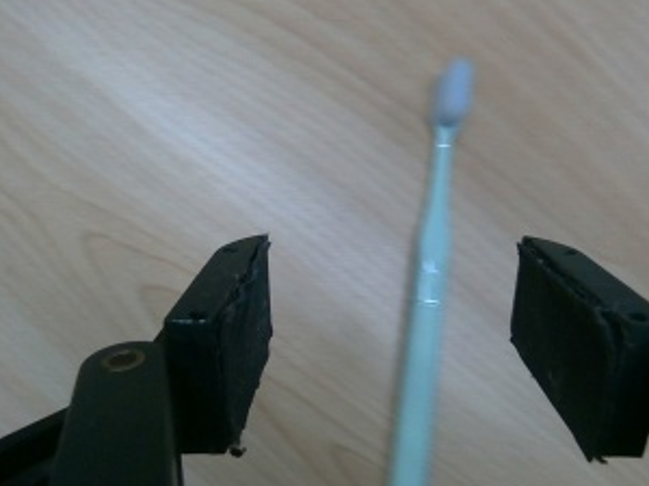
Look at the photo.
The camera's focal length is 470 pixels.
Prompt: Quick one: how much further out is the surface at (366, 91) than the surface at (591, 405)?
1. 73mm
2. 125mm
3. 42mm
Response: 2. 125mm

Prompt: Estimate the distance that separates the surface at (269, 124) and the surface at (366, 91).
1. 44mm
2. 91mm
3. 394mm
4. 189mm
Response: 1. 44mm

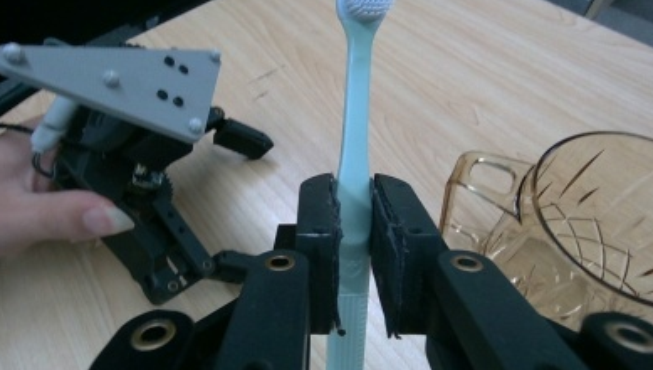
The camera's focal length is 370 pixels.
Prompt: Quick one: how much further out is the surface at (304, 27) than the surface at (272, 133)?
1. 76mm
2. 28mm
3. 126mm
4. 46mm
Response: 1. 76mm

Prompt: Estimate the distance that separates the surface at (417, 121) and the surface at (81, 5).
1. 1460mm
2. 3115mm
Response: 1. 1460mm

